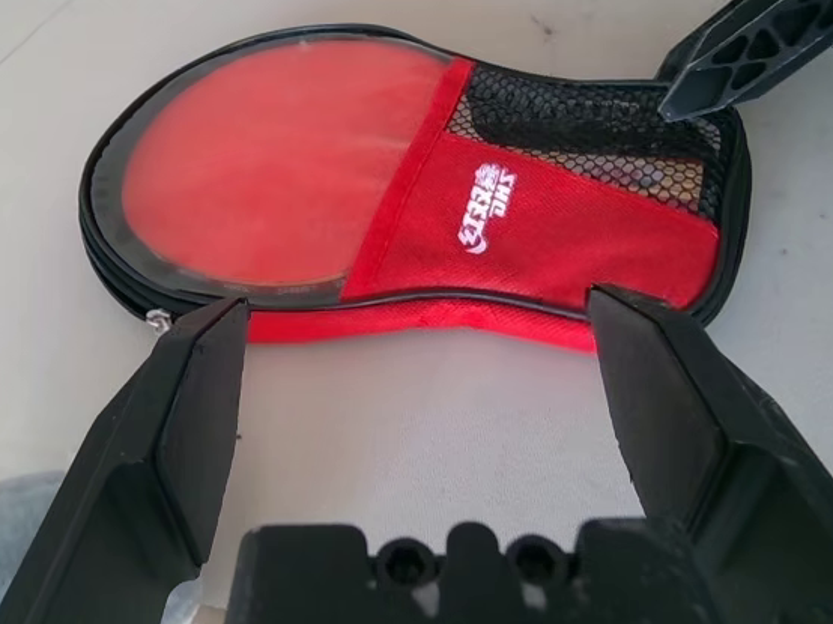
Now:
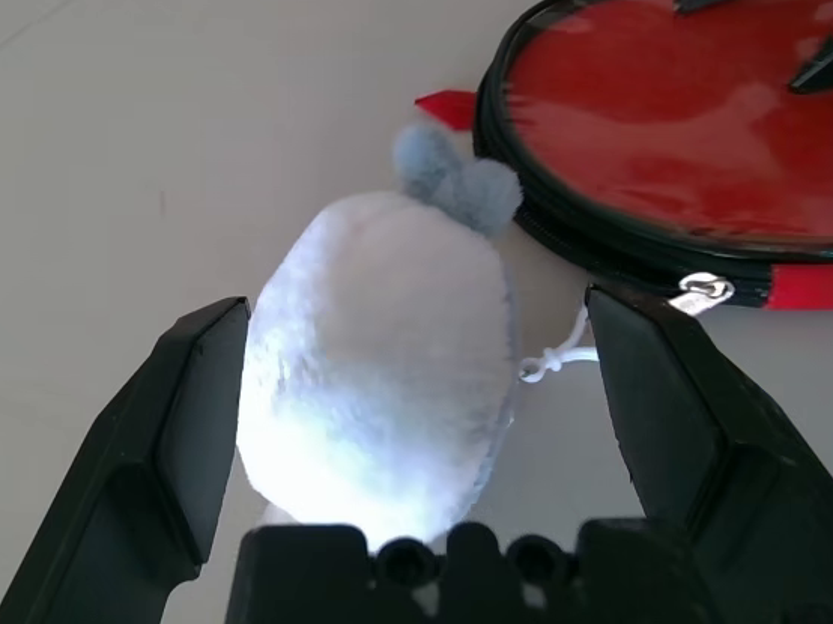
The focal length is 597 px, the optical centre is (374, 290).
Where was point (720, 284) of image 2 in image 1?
hidden
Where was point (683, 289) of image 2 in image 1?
hidden
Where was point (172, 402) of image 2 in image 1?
on the gripper
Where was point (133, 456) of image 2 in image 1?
on the gripper
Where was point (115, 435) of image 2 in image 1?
on the gripper
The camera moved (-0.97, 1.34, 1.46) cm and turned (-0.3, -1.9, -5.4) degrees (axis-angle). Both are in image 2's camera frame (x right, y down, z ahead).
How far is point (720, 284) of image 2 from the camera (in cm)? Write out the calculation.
In image 1: hidden, so can't triangulate
Depth by eye ~ 18.2 cm
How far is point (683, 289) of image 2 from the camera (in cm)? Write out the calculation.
In image 1: hidden, so can't triangulate
Depth by eye ~ 18.8 cm
